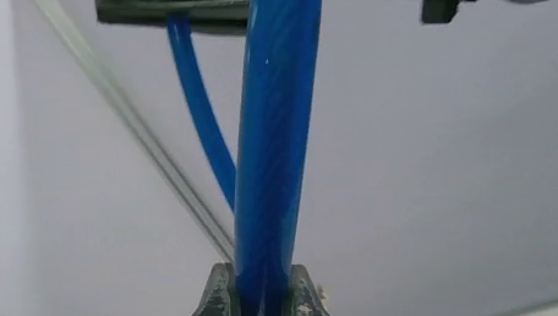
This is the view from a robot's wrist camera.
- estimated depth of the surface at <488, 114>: 69.3 centimetres
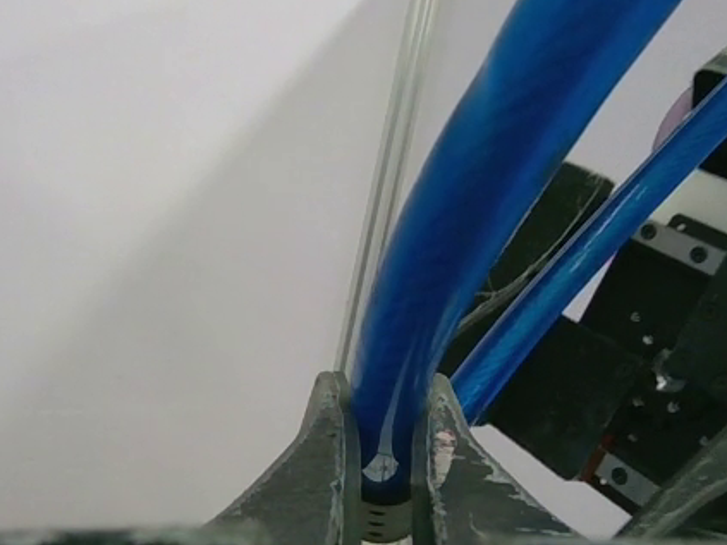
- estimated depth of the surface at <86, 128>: 69.8 centimetres
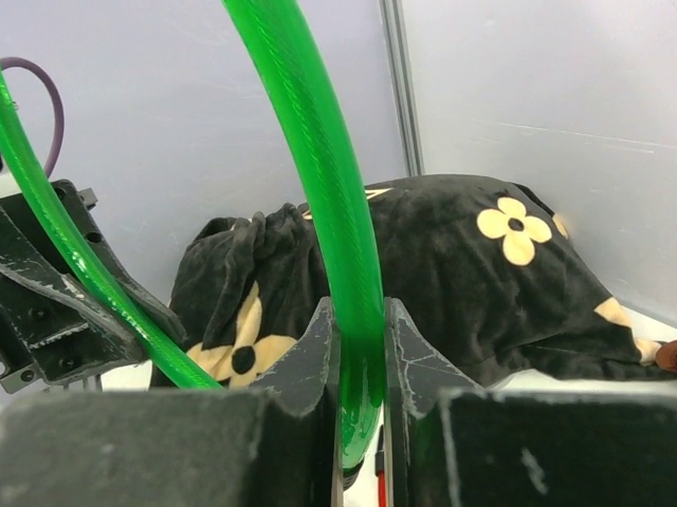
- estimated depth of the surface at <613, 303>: 53.9 centimetres
